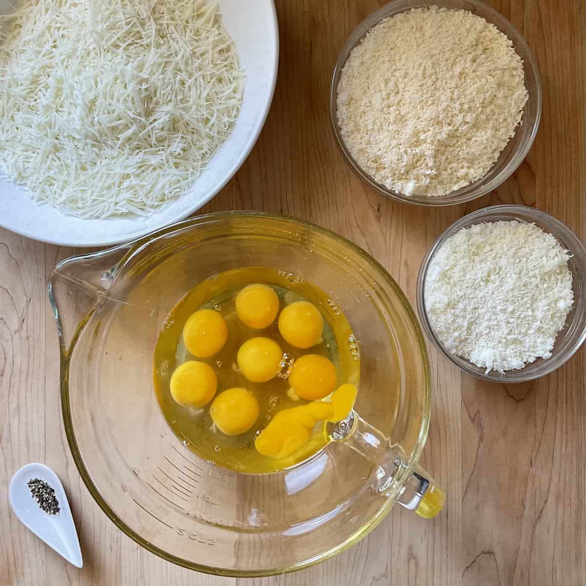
**Question:** Estimate how far from the lens the raw egg at pixel x=205, y=333 is. In centimeters, please. Number only.
**Answer:** 56.2

**Question:** Compute the depth of the grated parmesan cheese at pixel x=430, y=99 in camera coordinates. In centimeters, please. Number only.
**Answer:** 57.2

**Question:** Estimate depth: the glass measuring pitcher. In centimeters, please. Number only.
**Answer:** 56.3

**Question:** Say the depth of the white spoon-shaped dish. In centimeters, please. Number only.
**Answer:** 60.6

**Question:** Checking: how far is the raw egg at pixel x=205, y=333 from the glass measuring pitcher at pixel x=193, y=484? In centimeters, please. Number only.
**Answer:** 10.4

**Question:** The point at x=303, y=354 closer than 30 centimetres to the lens? True or false?
**Answer:** false

**Question:** Please give distance of the white spoon-shaped dish at pixel x=43, y=520 from the grated parmesan cheese at pixel x=430, y=99. In centimeters, please. Number only.
**Answer:** 41.2

